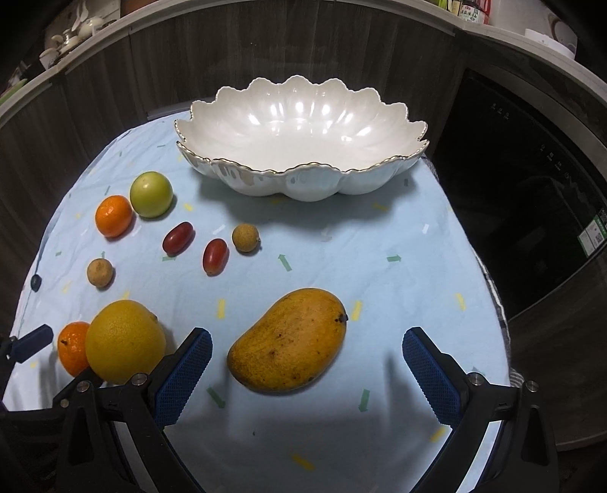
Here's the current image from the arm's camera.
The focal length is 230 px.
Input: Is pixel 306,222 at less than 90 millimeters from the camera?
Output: nope
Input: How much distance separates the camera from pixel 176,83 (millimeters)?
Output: 461
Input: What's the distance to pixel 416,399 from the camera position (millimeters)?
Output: 126
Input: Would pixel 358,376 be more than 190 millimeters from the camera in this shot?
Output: nope
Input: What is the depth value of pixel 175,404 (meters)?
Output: 0.067
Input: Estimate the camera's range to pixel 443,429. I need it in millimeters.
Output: 110
